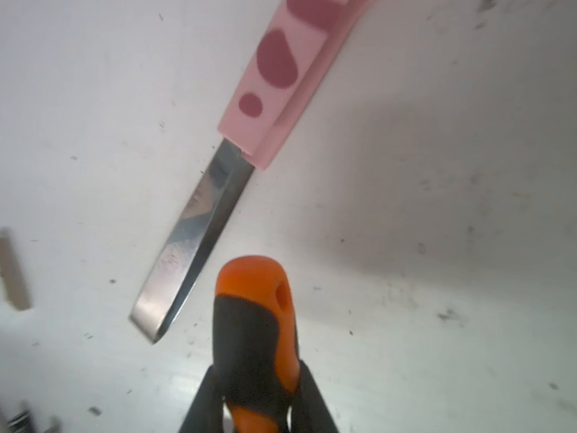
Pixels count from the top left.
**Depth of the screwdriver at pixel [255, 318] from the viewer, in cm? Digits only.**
7

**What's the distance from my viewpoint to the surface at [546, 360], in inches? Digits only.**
5

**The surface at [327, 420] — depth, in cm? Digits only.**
7

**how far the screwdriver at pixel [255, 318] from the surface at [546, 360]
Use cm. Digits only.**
13

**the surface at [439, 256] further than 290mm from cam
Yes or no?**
No

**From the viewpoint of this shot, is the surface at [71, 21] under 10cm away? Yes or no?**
No

